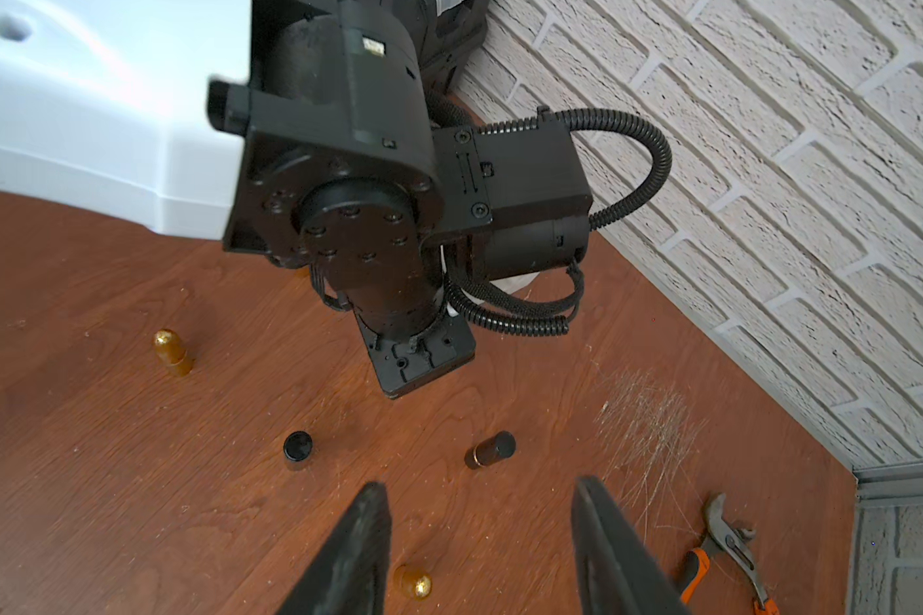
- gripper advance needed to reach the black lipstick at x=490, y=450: 21.1 centimetres
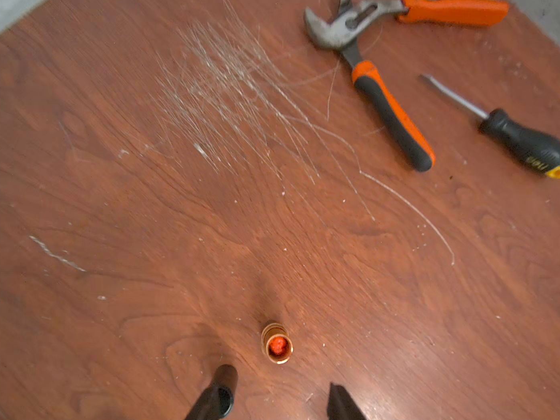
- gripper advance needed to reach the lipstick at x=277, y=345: 7.6 centimetres
